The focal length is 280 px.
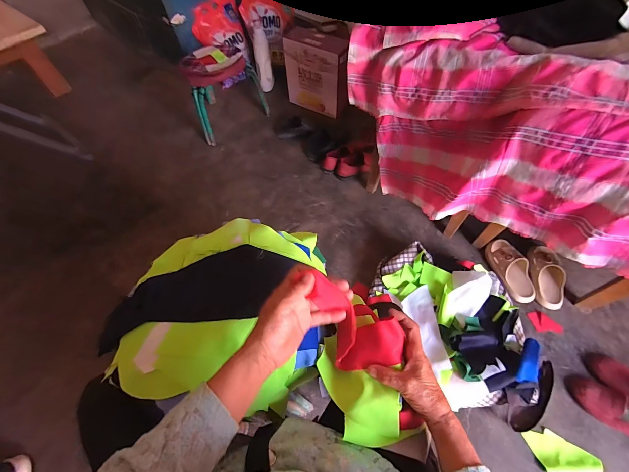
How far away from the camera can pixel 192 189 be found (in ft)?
3.93

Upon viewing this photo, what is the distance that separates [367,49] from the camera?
2.589 feet

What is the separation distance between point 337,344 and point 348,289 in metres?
0.13

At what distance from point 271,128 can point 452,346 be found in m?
1.20

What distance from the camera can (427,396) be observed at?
37.6 centimetres

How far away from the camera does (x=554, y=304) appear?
2.928ft

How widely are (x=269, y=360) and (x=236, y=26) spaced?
171.1 cm

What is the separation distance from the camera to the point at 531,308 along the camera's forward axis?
0.92 m

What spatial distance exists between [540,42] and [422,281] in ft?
2.10

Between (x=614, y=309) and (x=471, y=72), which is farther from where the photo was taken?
(x=614, y=309)

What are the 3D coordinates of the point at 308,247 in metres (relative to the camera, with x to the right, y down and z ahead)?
(-0.011, 0.023, 0.558)

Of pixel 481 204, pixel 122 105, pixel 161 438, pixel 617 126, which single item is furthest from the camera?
pixel 122 105

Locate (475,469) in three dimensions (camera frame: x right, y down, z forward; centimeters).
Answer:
(18.6, 26.9, 32.8)

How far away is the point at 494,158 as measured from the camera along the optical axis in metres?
0.65

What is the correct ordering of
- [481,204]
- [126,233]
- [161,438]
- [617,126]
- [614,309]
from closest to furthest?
[161,438]
[617,126]
[481,204]
[614,309]
[126,233]

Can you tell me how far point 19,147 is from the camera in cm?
110.4

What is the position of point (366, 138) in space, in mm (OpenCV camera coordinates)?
(269, -508, 1477)

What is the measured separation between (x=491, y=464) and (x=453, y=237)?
0.66m

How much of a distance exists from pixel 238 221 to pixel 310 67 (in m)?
1.03

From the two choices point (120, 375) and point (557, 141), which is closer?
point (120, 375)

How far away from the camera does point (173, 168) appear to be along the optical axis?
1205mm

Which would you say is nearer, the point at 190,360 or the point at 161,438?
the point at 161,438

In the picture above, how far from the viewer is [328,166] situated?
47.24 inches
